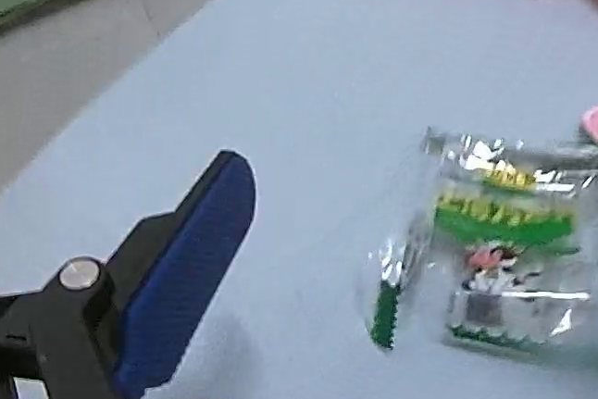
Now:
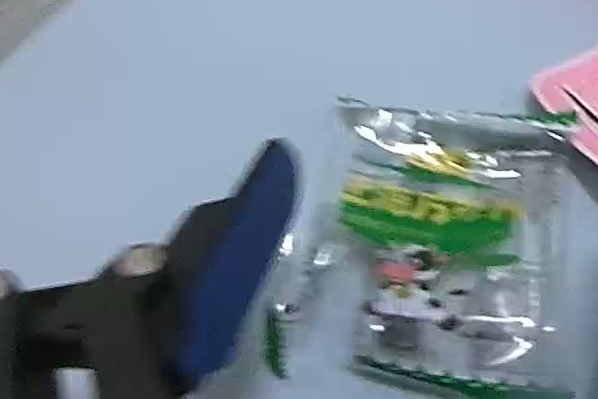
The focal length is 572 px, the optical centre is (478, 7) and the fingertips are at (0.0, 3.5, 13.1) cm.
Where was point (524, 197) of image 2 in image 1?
[580, 204]
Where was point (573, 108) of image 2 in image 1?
out of view
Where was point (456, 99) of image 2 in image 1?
[522, 130]
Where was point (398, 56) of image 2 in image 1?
[466, 95]
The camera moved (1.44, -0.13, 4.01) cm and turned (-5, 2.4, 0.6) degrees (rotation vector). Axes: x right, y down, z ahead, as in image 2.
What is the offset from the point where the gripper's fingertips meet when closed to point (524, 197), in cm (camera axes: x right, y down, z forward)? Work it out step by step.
Same point in image 1: (580, 204)
Lens distortion: too large to triangulate
Depth by eye ≈ 14.9 cm
Right of the camera ≈ 1.2 cm
Down from the camera ≈ 5.1 cm
Offset = (right, down, depth) - fingertips = (1.2, 5.1, 14.9) - (0.0, 3.5, 13.1) = (1.2, 1.6, 1.8) cm
Between the fingers? no
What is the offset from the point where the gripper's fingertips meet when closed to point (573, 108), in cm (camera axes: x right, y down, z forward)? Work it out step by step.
Same point in image 1: out of view, so can't triangulate
Depth by eye ≈ 16.8 cm
Right of the camera = (x - centre x) * depth / focal length = (573 - 478) * 16.8 / 572 = 2.8 cm
Down from the camera = (y - centre y) * depth / focal length = (108 - 7) * 16.8 / 572 = 3.0 cm
Offset = (right, down, depth) - fingertips = (2.8, 3.0, 16.8) - (0.0, 3.5, 13.1) = (2.8, -0.5, 3.7) cm
Between the fingers? no
